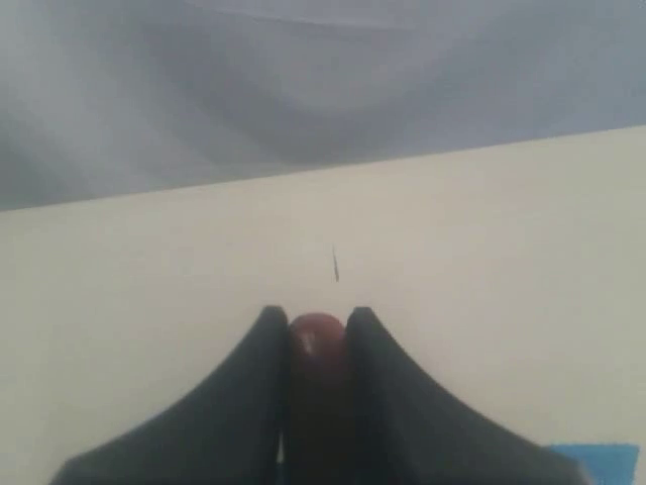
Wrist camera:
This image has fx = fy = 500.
Prompt: Please tell me the depth of the grey backdrop at (304, 82) as seen from the camera. Answer in mm.
Response: The grey backdrop at (304, 82) sits about 617 mm away.

Prompt: Tell me the distance from the viewpoint to the surface at (61, 445). Answer in mm.
Response: Approximately 209 mm.

Prompt: camera distance: the surface at (433, 430) less than the surface at (498, 344)?
Response: Yes.

Prompt: How far back from the lens is the surface at (251, 300) in mm?
Response: Roughly 261 mm.

